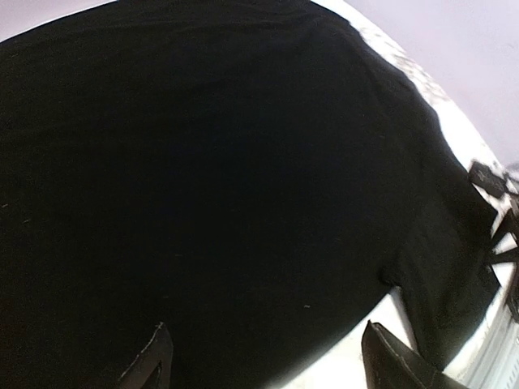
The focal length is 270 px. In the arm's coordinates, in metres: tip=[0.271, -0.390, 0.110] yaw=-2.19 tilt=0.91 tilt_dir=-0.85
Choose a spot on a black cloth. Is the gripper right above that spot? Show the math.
Black cloth: at (219, 164)
Going straight down, the gripper lands at: (228, 333)
Gap right in the image ≈ -0.013 m
Gap up in the image ≈ 0.137 m
Image right, in the arm's axes = (cos(yaw), sin(yaw)) = (cos(-2.19), sin(-2.19)) = (-0.580, -0.814)
Image up, in the arm's axes = (-sin(yaw), cos(yaw)) = (0.814, -0.580)
Move = gap right · image right + gap up · image up = -0.013 · (-0.580, -0.814) + 0.137 · (0.814, -0.580) = (0.119, -0.069) m
New position = tip + move = (0.271, -0.390) + (0.119, -0.069) = (0.390, -0.459) m
Distance to move = √(0.119² + (-0.069)²) = 0.138 m
Lined up (within 0.02 m)? 0.138 ≥ 0.02, so no
